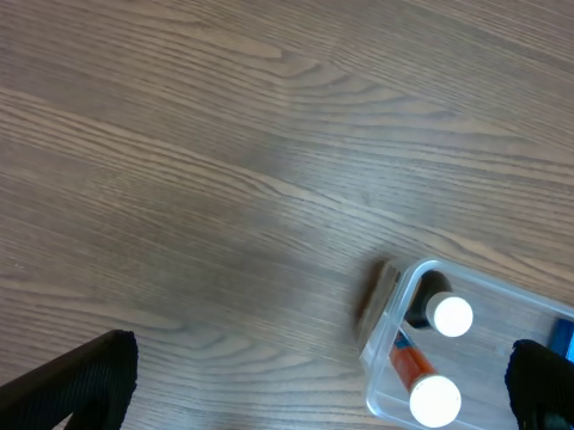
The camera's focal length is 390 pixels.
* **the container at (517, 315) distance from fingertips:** 0.383 metres.
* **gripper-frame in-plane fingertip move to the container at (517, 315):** 0.207 metres to the right / 0.203 metres down.
